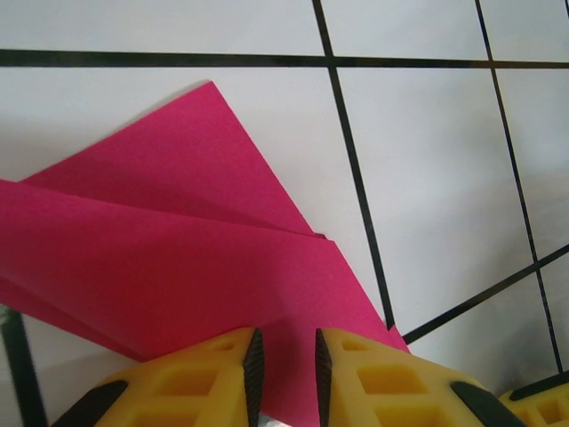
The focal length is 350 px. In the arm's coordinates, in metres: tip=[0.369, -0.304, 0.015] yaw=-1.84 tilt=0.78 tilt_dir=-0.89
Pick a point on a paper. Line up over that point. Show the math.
Paper: at (169, 242)
Where the gripper would land: (281, 341)
Error right in the picture: about -0.032 m
Error up in the picture: about 0.025 m
Picture right, in the arm's axes = (cos(yaw), sin(yaw)) = (cos(-1.84), sin(-1.84)) = (-0.266, -0.964)
Picture up, in the arm's axes = (-sin(yaw), cos(yaw)) = (0.964, -0.266)
Move = error right * picture right + error up * picture up = -0.032 * (-0.266, -0.964) + 0.025 * (0.964, -0.266) = (0.033, 0.024) m
Goal = tip + move = (0.369, -0.304) + (0.033, 0.024) = (0.402, -0.280) m
Distance to move = sqrt(0.033^2 + 0.024^2) = 0.041 m
Lined up before the move (within 0.02 m)? 0.041 >= 0.02, so no
